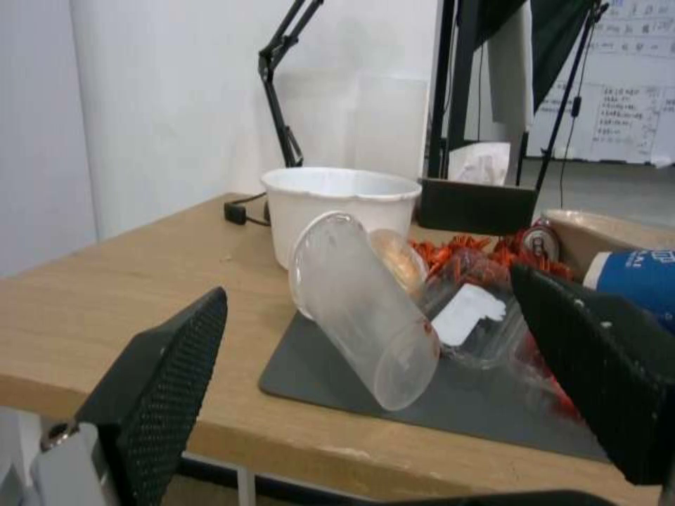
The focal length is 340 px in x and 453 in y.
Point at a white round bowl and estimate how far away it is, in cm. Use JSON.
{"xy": [373, 204], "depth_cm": 38.9}
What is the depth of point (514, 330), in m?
0.300
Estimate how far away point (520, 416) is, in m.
0.247
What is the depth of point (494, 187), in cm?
67.1
